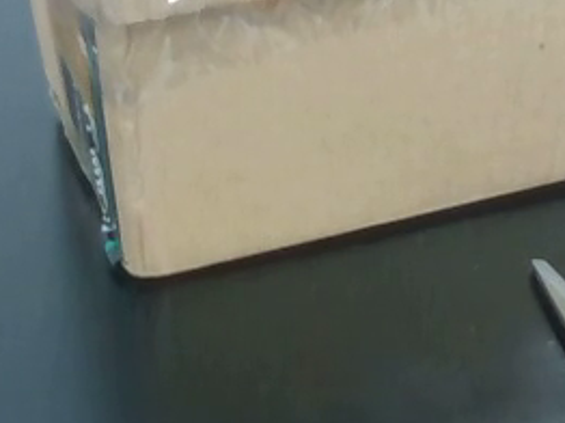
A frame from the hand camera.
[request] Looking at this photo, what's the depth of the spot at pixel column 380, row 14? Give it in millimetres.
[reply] 336
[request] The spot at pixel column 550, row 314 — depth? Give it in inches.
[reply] 13.8
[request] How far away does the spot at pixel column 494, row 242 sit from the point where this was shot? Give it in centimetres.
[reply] 37.5
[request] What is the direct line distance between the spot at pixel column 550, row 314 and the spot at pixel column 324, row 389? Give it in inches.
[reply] 2.6
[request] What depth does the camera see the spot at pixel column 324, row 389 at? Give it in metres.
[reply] 0.327
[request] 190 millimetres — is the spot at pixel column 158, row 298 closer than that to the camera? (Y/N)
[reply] N.
